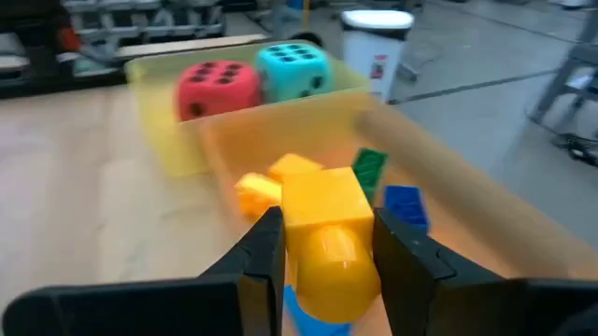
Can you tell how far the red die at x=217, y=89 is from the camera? 11.7 inches.
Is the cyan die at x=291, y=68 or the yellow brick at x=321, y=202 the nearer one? The yellow brick.
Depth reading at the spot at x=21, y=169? 12.2 inches.
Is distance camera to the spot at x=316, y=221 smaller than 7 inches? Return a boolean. True
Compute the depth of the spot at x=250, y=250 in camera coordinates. 2.9 inches.
